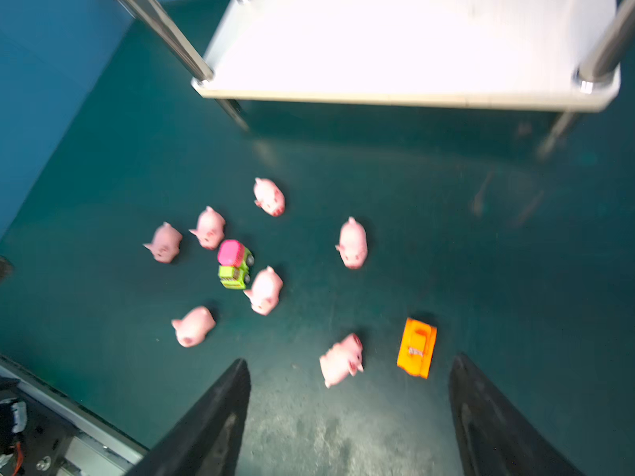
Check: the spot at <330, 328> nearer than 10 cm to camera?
no
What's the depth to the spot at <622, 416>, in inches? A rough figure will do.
roughly 8 in
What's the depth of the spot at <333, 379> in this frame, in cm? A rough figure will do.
roughly 27 cm
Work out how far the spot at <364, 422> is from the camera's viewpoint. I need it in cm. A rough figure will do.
roughly 27 cm
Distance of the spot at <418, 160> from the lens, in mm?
roughly 319 mm
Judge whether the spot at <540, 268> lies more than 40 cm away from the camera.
no
